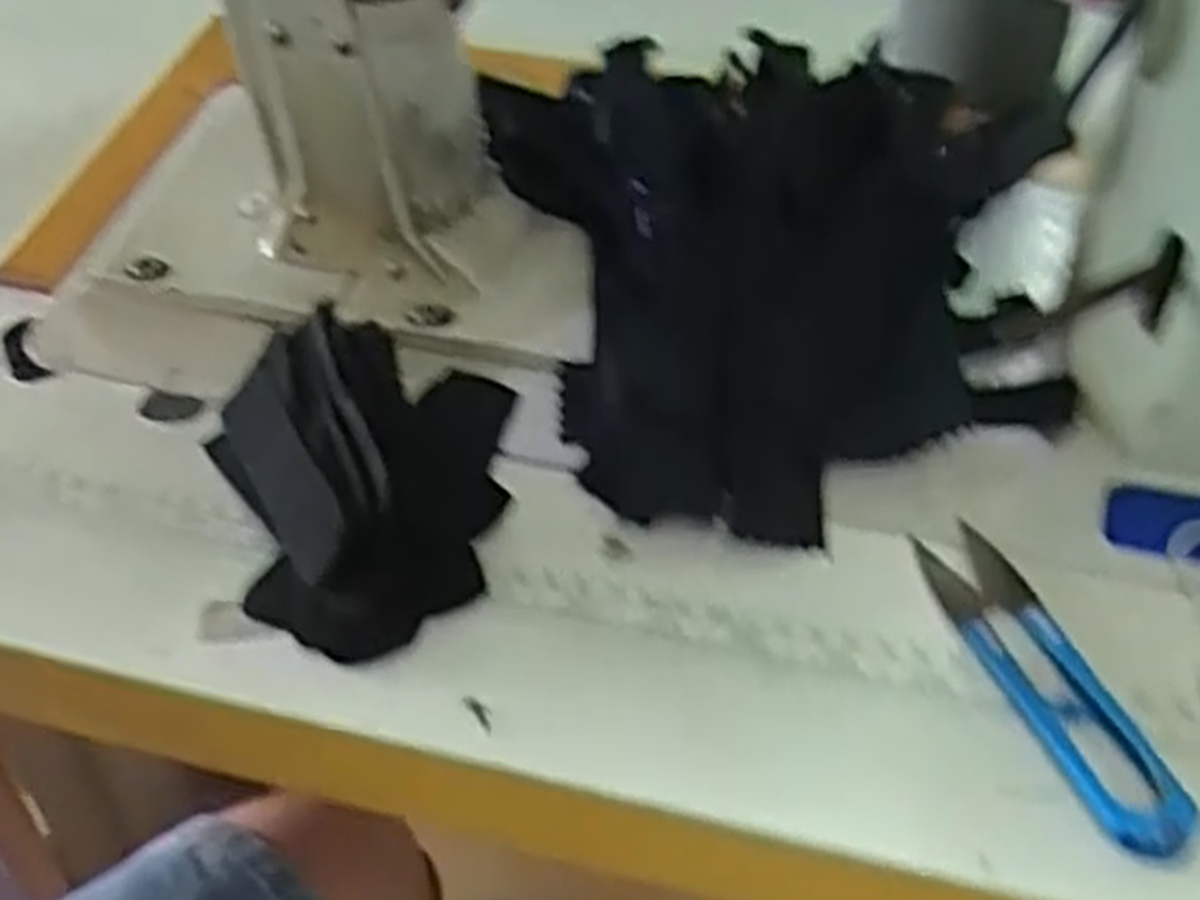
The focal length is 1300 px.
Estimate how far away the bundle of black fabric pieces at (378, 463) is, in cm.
40.1
